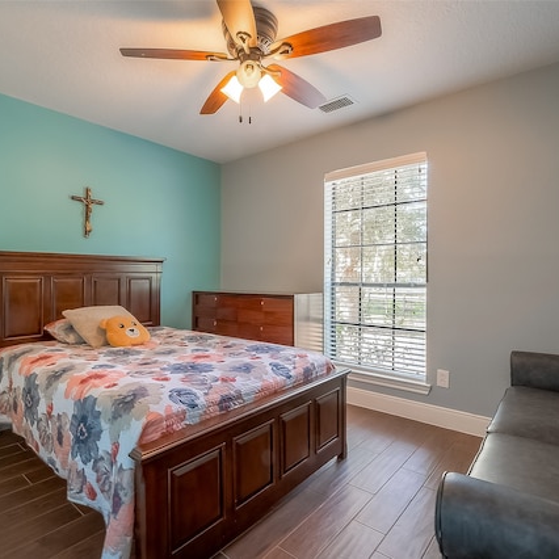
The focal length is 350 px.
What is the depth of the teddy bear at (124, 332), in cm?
272.6
